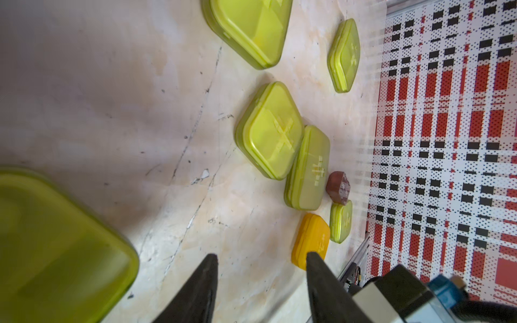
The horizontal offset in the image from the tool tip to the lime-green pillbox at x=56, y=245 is 78 mm to the left.
